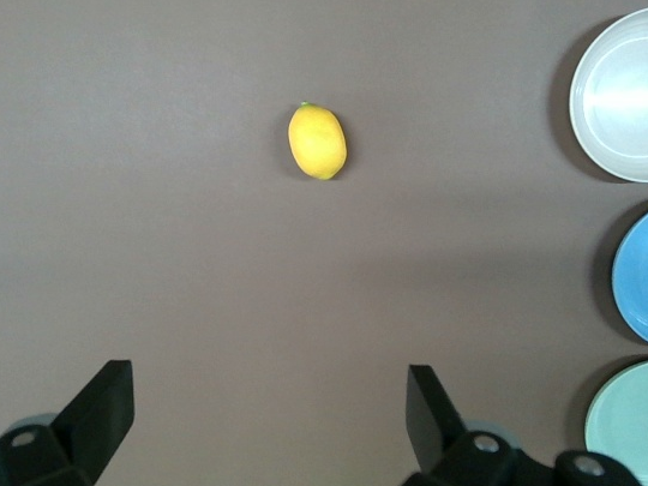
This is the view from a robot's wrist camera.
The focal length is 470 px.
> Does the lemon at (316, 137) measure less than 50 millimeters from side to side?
No
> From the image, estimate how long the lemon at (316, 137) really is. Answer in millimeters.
92 millimeters or so.
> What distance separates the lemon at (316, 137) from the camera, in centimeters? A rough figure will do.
Somewhere near 52 centimeters.
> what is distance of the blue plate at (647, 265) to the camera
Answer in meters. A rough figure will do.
Maybe 0.57 meters.
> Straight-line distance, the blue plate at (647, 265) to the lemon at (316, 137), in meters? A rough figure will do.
My estimate is 0.44 meters.
